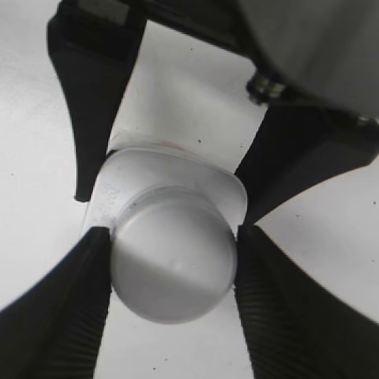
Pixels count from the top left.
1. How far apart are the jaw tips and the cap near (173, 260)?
0.004 m
